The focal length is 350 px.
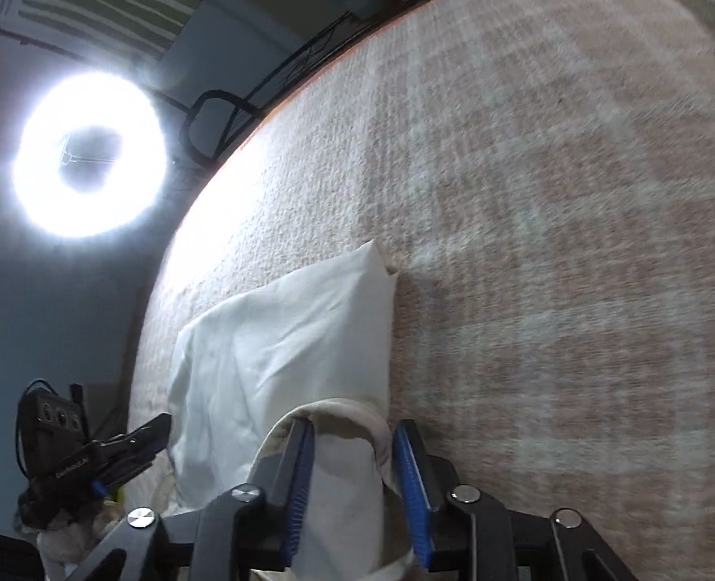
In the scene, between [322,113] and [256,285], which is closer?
[256,285]

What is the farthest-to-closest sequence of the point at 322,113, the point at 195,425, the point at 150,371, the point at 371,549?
the point at 150,371
the point at 322,113
the point at 195,425
the point at 371,549

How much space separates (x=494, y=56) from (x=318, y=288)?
155 mm

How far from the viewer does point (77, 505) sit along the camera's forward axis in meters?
0.18

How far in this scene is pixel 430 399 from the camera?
10.7 centimetres

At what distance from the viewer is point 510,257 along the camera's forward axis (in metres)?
0.10

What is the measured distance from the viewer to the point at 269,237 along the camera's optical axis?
228 mm

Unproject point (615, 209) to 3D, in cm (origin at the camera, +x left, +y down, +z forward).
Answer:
(-8.0, -2.8, 8.5)

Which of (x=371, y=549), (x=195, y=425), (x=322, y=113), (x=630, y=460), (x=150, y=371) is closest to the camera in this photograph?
(x=630, y=460)

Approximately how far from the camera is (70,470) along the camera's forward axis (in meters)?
0.18

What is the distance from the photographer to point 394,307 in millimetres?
134

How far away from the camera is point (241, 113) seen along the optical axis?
0.96 meters

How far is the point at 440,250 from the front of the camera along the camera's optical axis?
0.411 ft

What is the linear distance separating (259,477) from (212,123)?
1.16 meters

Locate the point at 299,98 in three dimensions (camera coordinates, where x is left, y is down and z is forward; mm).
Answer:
(57, -201, 318)

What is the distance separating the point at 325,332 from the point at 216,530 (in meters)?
0.08

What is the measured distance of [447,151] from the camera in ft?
0.47

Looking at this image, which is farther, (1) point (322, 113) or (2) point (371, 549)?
(1) point (322, 113)

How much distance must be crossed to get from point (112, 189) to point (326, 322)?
1.842 feet

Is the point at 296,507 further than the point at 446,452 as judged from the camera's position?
No

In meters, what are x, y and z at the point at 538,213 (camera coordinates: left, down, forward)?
(-0.060, -0.027, 0.104)

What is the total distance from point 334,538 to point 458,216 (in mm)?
126

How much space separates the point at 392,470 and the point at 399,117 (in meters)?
0.17
